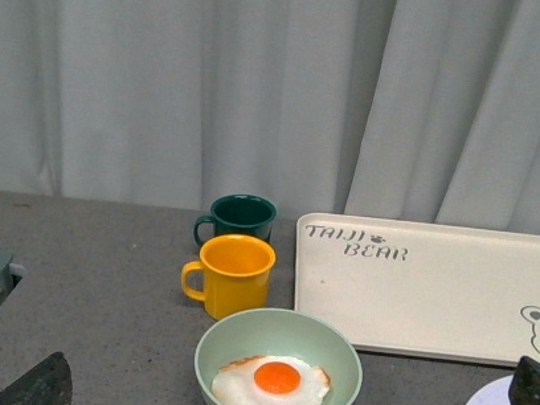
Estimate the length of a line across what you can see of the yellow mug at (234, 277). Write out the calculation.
True span ≈ 8.8 cm
Edges: (184, 266), (268, 285)
Span in pixels = √((268 − 184)² + (285 − 266)²) = 86 px
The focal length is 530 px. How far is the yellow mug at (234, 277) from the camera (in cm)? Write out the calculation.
Distance = focal length × true span ÷ span in pixels = 530 × 8.8 ÷ 86 = 54.2 cm
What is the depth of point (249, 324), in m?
0.479
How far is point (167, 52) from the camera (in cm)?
64.7
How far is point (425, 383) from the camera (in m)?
0.500
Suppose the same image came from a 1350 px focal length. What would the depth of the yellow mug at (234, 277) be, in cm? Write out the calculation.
Distance = focal length × true span ÷ span in pixels = 1350 × 8.8 ÷ 86 = 138.1 cm
